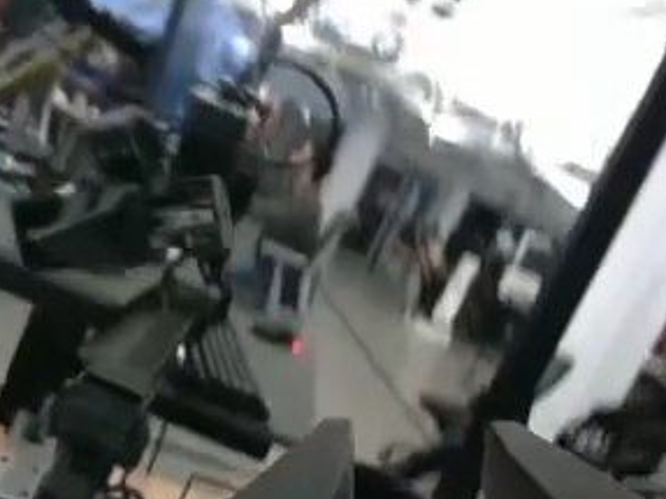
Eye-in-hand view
Prompt: Guess how far point <514, 228> is from the lens. Say it as you would aloud.
Response: Four hundred twenty-five centimetres.

Prompt: Depth comparison between point <437, 367> and point <61, 481>: which is farther?
Response: Point <437, 367>.

Prompt: Point <391, 418> and point <565, 298>: which one is nearer to the camera?
Response: Point <565, 298>.

